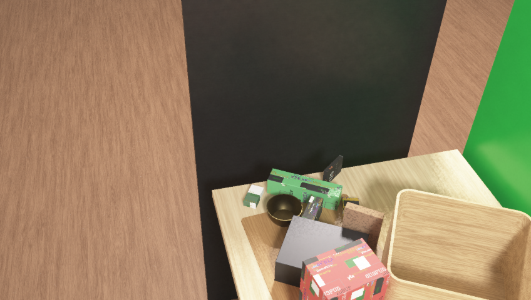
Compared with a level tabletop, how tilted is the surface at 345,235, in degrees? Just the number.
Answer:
0
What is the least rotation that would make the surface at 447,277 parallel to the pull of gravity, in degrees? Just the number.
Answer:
90
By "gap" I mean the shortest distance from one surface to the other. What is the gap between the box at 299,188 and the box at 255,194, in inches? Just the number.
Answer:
0.3
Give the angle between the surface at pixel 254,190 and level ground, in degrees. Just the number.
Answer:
0
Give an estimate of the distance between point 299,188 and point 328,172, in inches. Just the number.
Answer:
3.6
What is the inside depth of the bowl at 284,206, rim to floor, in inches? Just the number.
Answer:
1.4
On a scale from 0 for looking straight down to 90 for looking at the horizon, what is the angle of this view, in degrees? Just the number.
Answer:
49
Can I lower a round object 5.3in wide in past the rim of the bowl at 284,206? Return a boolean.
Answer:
false
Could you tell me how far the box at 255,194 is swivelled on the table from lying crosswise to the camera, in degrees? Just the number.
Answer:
71
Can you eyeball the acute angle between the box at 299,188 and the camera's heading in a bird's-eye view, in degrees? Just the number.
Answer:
72
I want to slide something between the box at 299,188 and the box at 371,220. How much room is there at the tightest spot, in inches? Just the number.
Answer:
2.6
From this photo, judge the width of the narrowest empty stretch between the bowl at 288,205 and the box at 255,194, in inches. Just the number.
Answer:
1.4
